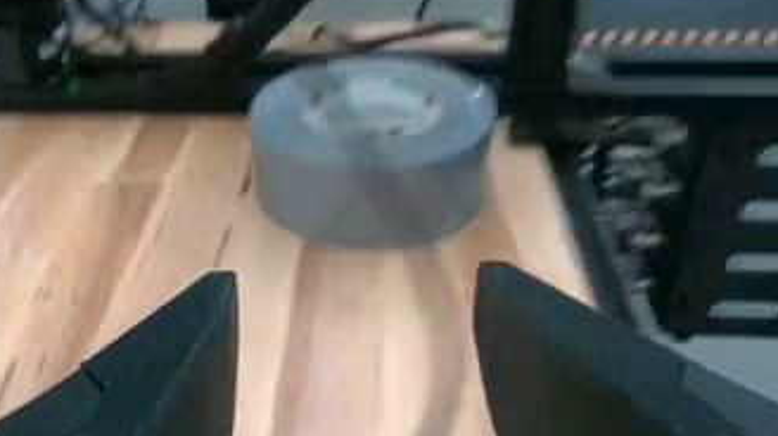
(1) Range to the grey tape roll at [373, 150] in cm? Tell me briefly.
Solution: 40.5 cm from the camera.
(2) What does the grey tape roll at [373, 150] measure across in cm? Tell me briefly.
Solution: Somewhere near 12.8 cm.
